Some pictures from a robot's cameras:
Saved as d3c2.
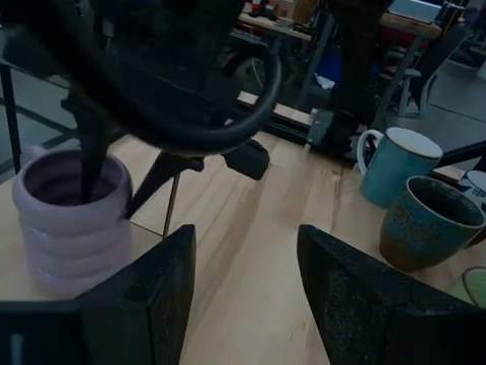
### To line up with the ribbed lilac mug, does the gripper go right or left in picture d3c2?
left

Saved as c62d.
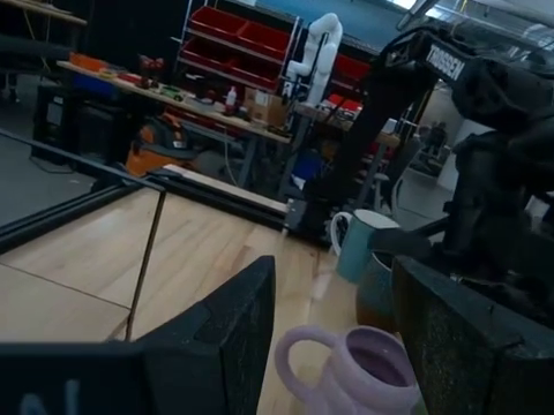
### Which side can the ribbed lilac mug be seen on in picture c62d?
right

